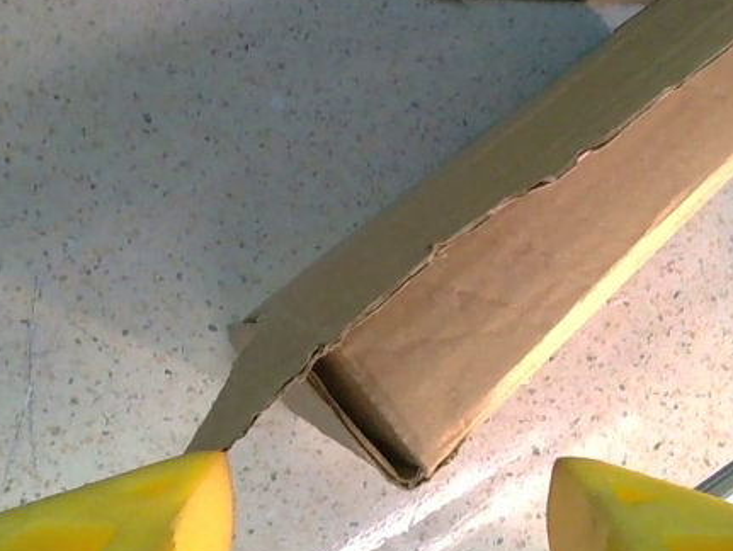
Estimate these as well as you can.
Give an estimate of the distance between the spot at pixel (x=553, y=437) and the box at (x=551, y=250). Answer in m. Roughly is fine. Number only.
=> 0.20
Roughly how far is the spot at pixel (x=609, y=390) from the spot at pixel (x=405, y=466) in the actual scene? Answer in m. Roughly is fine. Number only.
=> 0.23
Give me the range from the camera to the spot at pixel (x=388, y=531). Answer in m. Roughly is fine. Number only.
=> 0.32
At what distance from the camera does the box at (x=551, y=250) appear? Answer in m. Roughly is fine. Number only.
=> 0.17
